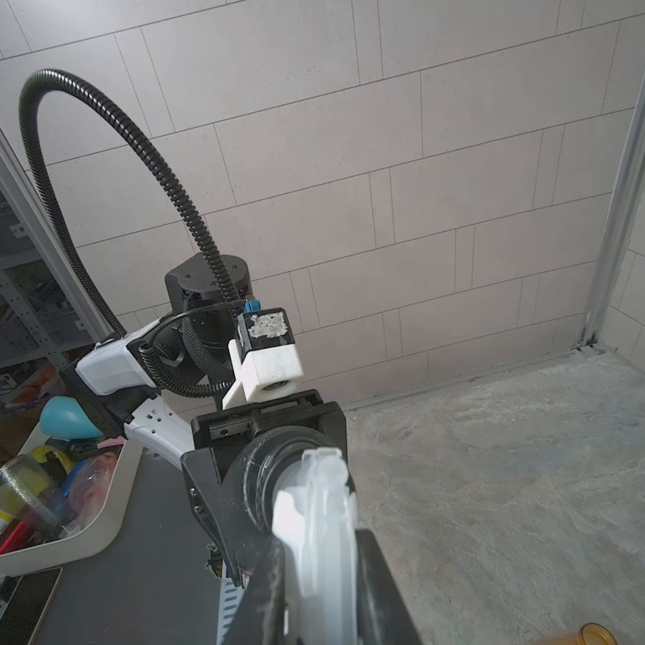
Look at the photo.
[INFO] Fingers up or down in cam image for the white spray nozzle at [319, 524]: Up
